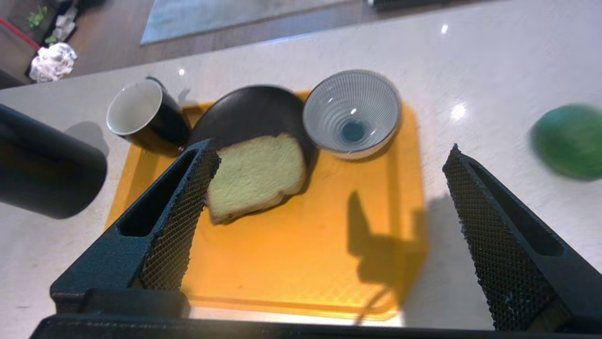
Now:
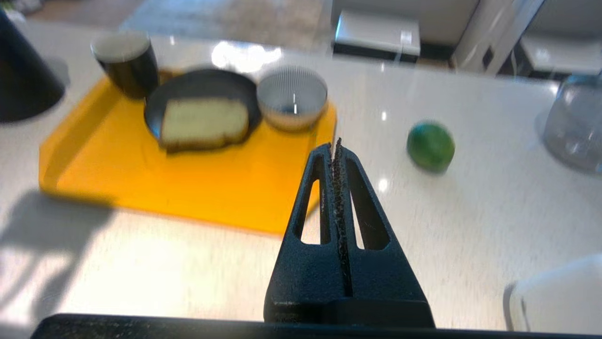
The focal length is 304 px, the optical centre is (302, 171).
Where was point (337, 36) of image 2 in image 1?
out of view
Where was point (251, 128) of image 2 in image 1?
[310, 167]
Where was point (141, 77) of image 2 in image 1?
[168, 132]
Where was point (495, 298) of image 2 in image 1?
out of view
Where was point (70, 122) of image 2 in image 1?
[119, 208]
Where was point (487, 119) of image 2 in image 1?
out of view
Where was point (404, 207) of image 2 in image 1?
hidden
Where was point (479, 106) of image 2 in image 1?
out of view
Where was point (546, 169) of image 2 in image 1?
out of view
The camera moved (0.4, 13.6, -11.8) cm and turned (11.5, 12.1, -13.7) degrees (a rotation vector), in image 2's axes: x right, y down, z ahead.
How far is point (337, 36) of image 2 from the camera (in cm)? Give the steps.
Same point in image 1: out of view, so can't triangulate
Depth ≈ 174.9 cm
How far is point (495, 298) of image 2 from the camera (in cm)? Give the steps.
Same point in image 1: out of view, so can't triangulate
Depth ≈ 37.3 cm
